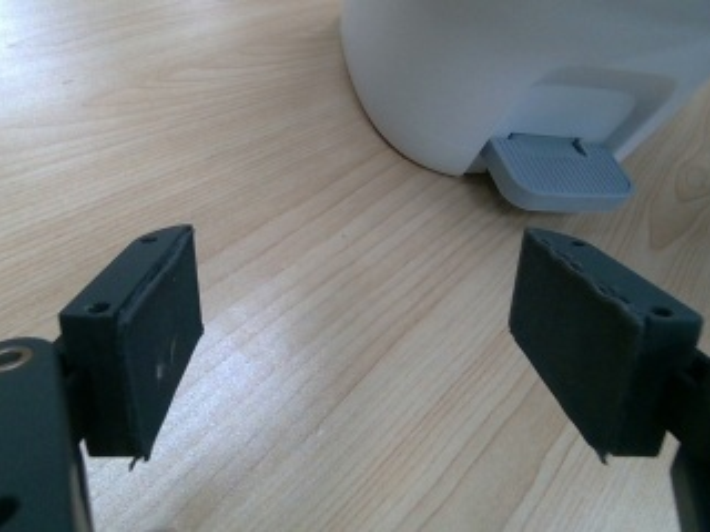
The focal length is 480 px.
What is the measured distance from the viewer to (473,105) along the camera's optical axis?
218 millimetres

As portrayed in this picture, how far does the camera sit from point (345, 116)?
26.0 centimetres

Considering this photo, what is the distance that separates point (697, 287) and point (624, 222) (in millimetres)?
47

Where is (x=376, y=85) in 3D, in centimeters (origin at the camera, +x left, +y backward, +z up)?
(-1.0, -24.6, 9.2)

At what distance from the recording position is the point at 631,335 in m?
0.077

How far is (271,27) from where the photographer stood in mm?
291

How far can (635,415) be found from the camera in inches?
3.14

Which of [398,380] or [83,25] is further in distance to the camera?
[83,25]

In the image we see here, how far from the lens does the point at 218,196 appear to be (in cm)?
20.7

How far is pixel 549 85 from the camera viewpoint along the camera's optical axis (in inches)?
8.27

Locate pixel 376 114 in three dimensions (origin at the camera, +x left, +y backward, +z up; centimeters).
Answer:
(-1.1, -25.3, 7.9)

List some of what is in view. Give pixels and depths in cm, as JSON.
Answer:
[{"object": "white plastic pedal bin", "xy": [478, 67], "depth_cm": 20.4}]

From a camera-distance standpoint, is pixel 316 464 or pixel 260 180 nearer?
pixel 316 464

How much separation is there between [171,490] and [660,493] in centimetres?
17.3

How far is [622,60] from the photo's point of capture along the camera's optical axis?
0.198 m

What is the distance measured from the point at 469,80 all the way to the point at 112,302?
0.184 meters

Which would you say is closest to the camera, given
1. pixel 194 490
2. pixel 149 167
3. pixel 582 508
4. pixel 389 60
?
pixel 194 490

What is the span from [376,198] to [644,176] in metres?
0.179
